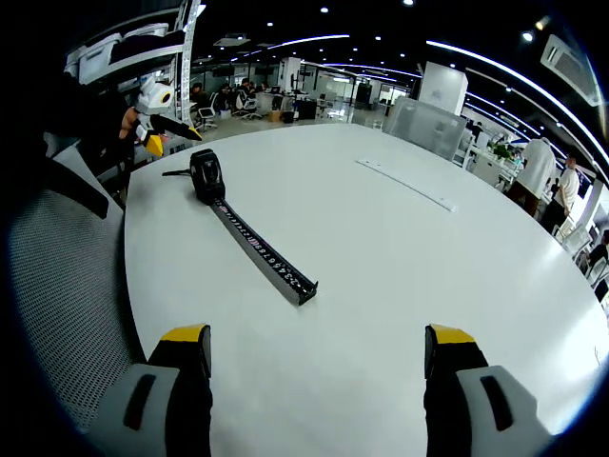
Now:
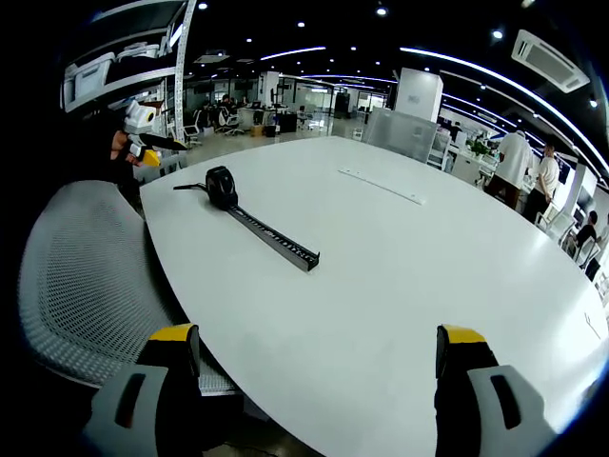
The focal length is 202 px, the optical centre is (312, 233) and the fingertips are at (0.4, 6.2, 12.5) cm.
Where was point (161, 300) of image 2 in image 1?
[121, 328]
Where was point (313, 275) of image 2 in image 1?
[305, 312]
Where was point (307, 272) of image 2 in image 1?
[297, 306]
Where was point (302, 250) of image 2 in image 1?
[294, 274]
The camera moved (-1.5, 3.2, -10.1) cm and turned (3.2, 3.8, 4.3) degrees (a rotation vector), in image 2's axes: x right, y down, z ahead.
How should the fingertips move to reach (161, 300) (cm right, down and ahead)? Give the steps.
In image 1: (121, 328)
Lens distortion: too large to triangulate
Depth by eye ≈ 23.6 cm
Right of the camera ≈ -23.4 cm
Down from the camera ≈ 10.3 cm
Offset = (right, down, depth) - fingertips = (-23.4, 10.3, 23.6) - (0.4, 6.2, 12.5) = (-23.8, 4.1, 11.1) cm
Would the fingertips close on that exact spot? no
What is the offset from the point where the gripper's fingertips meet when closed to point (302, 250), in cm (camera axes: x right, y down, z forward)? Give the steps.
In image 1: (294, 274)
Lens distortion: small
Without the rotation = (294, 274) rotated by (-3.2, -3.8, -4.3) degrees = (284, 288)
Shift in y = 288 - 250 = 38 px
Pixels from centre = 288 - 233 = 55 px
Depth = (focal length * move down - pixels from centre * move ahead) / shift = (202 * 3.2 - 55 * (-10.1)) / 38 = (646.4 - (-555.5)) / 38 = 1201.9 / 38 = 31.6 cm
Right of the camera = (x - centre x) * depth / focal length = (302 - 312) * 31.6 / 202 = -1.6 cm
Down from the camera = (y - centre y) * depth / focal length = (250 - 233) * 31.6 / 202 = 2.7 cm
Offset = (right, down, depth) - fingertips = (-1.6, 2.7, 31.6) - (0.4, 6.2, 12.5) = (-2.0, -3.5, 19.1) cm
Would the fingertips close on that exact spot? no
